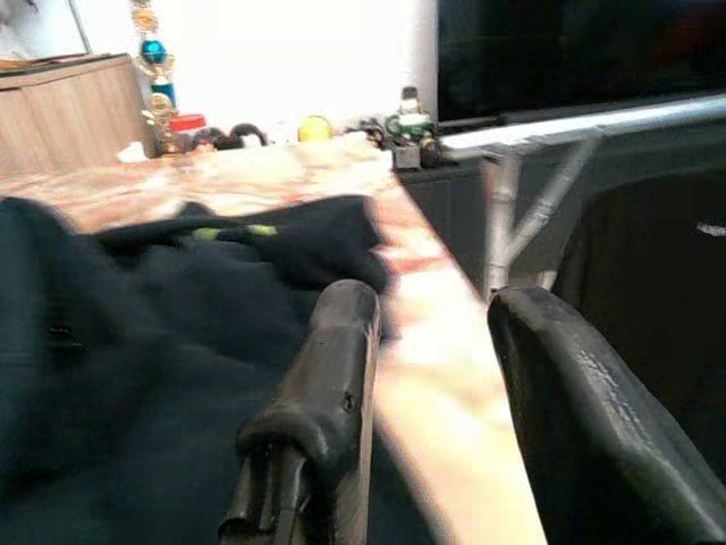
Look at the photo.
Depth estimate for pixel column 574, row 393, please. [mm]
64 millimetres

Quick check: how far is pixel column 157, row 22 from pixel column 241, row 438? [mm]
1394 millimetres

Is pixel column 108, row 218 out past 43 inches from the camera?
no

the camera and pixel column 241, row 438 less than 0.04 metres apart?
no

